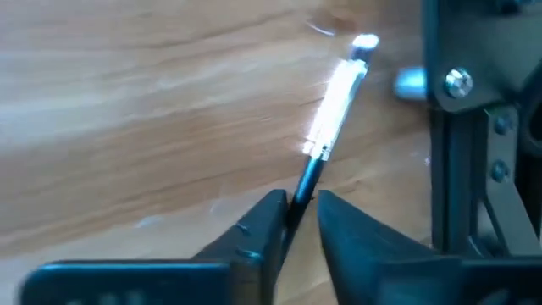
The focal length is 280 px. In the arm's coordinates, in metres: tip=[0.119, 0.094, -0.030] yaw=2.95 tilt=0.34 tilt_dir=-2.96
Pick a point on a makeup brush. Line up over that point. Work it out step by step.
Makeup brush: pixel (334, 101)
Going straight down, the gripper lands at: (302, 200)
Gap right in the image ~ 0.014 m
Gap up in the image ~ 0.038 m
Image right, in the arm's axes = (cos(yaw), sin(yaw)) = (cos(2.95), sin(2.95)) = (-0.982, 0.190)
Image up, in the arm's axes = (-sin(yaw), cos(yaw)) = (-0.190, -0.982)
Move = gap right * image right + gap up * image up = 0.014 * (-0.982, 0.190) + 0.038 * (-0.190, -0.982) = (-0.021, -0.035) m
New position = tip + move = (0.119, 0.094) + (-0.021, -0.035) = (0.098, 0.059) m
Length of the move = sqrt((-0.021)**2 + (-0.035)**2) = 0.041 m
Lined up before the move (within 0.02 m)? 0.041 >= 0.02, so no
